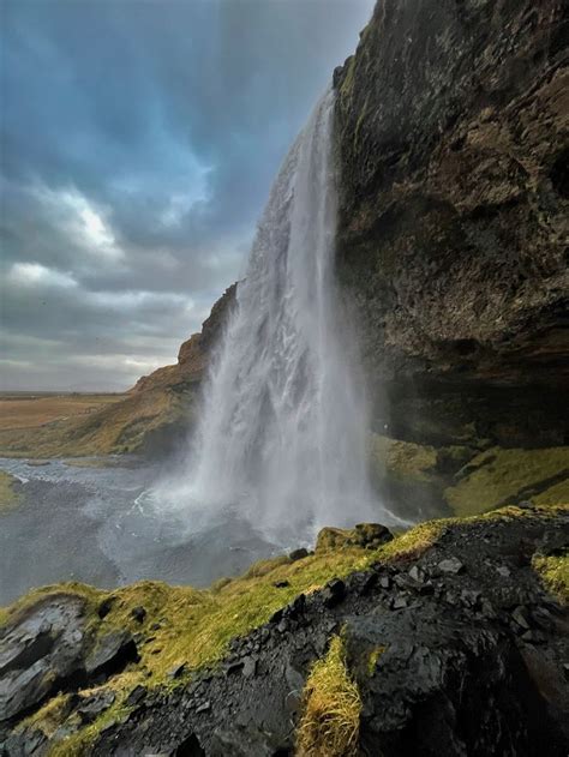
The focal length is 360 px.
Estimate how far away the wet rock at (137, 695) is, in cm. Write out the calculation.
Opposite edges: (146, 687), (127, 706)
Real span ≈ 36.6 cm
Span in pixels = √((146 - 127)² + (706 - 687)²) = 27 px
Distance from the camera = focal length × real span / span in pixels = 360 × 36.6 / 27 = 488.0 cm
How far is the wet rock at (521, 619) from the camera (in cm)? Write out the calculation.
Opposite edges: (518, 606), (525, 630)
Real span ≈ 32.2 cm
Span in pixels = √((525 - 518)² + (630 - 606)²) = 25 px
Distance from the camera = focal length × real span / span in pixels = 360 × 32.2 / 25 = 463.7 cm
